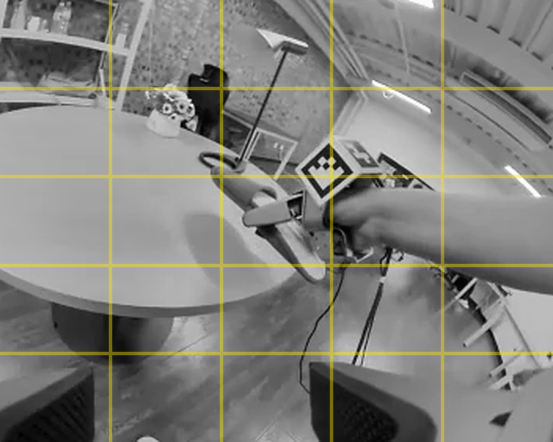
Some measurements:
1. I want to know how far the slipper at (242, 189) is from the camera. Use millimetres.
433mm or so.
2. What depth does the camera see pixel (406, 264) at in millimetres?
Close to 4578mm.
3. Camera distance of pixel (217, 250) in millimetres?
About 408mm from the camera.
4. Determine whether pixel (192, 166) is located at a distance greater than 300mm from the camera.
Yep
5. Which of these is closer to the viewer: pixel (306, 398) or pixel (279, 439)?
I'd say pixel (279, 439).
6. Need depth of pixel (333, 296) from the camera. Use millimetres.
Around 2109mm.
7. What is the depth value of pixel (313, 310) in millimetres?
Its depth is about 1773mm.
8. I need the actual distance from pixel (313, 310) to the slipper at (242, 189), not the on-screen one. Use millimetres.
It comes to 1566mm.
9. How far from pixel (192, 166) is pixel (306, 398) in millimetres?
1275mm
